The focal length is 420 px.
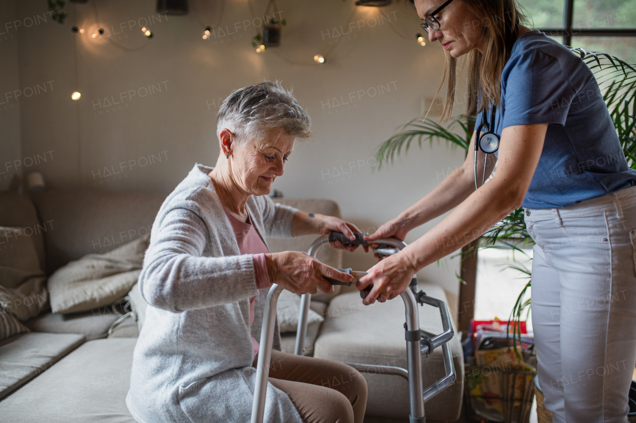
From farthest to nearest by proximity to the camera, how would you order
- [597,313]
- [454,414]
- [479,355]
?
[479,355] > [454,414] > [597,313]

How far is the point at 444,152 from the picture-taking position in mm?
2596

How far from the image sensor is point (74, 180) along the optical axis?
2775 millimetres

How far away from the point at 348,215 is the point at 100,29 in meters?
1.98

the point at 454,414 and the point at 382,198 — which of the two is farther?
the point at 382,198

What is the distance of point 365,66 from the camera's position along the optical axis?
2.58 m

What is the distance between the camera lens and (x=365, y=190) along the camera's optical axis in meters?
2.68

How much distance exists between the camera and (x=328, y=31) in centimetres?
256

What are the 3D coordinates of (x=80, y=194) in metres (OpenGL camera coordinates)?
(-1.40, 0.10, -2.46)

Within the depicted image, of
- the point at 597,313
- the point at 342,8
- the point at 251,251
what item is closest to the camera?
the point at 597,313

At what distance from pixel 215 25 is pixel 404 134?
1.39 m

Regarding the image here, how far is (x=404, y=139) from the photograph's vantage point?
255 centimetres

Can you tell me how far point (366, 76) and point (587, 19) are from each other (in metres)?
1.32

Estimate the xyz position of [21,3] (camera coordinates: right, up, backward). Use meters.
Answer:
(-1.87, 1.31, -2.62)

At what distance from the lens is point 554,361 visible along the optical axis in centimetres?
116

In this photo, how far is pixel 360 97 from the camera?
2.61 metres

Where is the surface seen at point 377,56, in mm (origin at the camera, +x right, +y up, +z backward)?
(370, 959, -2568)

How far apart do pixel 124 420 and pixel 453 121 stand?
220cm

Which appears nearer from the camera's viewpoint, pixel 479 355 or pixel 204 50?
pixel 479 355

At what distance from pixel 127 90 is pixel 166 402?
7.50ft

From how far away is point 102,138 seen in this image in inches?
108

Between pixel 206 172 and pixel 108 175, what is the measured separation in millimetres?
1793
